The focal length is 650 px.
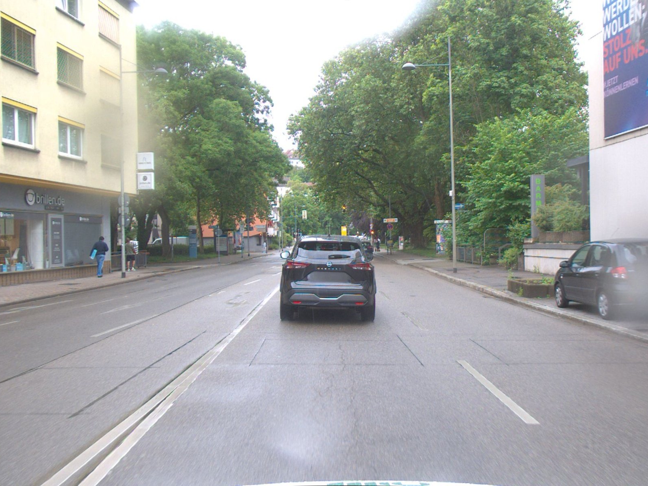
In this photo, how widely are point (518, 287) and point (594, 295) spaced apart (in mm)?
5223

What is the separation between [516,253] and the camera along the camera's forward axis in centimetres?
2872

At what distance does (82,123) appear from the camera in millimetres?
28528

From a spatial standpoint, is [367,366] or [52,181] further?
[52,181]

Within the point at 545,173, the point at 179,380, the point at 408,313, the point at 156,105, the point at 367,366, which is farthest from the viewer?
the point at 156,105

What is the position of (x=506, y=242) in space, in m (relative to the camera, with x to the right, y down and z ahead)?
(9.47, -0.02, 33.70)

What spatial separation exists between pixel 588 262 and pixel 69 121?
871 inches

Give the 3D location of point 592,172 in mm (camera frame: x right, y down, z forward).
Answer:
(8900, -2237, 21395)

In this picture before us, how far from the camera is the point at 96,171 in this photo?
97.5 ft

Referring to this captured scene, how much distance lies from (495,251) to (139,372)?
2798 centimetres

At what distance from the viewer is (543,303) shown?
1553 centimetres

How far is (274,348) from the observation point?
9099 millimetres

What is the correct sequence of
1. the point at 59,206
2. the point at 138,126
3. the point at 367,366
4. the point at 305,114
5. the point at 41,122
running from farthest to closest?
the point at 305,114 → the point at 138,126 → the point at 59,206 → the point at 41,122 → the point at 367,366

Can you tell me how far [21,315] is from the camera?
50.7 ft

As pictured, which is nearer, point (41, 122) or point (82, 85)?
point (41, 122)

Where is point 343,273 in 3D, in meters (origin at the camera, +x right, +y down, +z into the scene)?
(0.34, 0.52, 11.51)

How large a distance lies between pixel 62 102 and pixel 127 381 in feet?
74.5

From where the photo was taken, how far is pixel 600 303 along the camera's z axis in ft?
42.1

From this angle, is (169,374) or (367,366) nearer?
(169,374)

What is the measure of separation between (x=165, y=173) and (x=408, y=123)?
1117 inches

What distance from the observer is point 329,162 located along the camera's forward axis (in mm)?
61204

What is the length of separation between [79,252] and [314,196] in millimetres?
50073

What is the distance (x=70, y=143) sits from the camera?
91.1 ft
